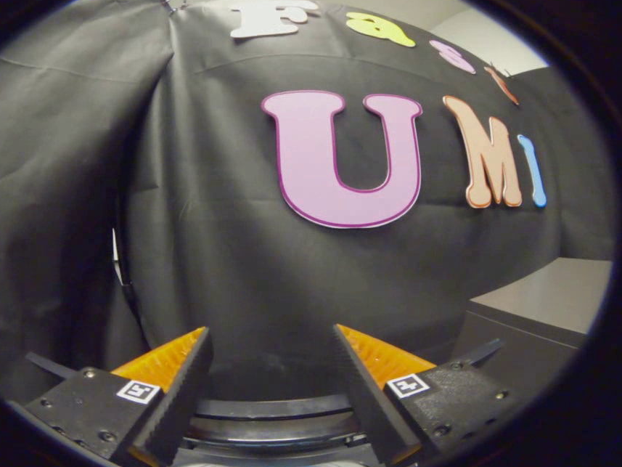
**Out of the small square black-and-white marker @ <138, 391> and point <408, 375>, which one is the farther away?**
Point <408, 375> is deeper.

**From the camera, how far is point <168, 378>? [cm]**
Roughly 7 centimetres.

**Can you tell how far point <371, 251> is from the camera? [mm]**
Looks like 318 millimetres.

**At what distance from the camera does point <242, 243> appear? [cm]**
Maybe 31 centimetres.

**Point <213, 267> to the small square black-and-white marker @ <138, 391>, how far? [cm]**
Roughly 27 centimetres.

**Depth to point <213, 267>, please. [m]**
About 0.30 metres from the camera.

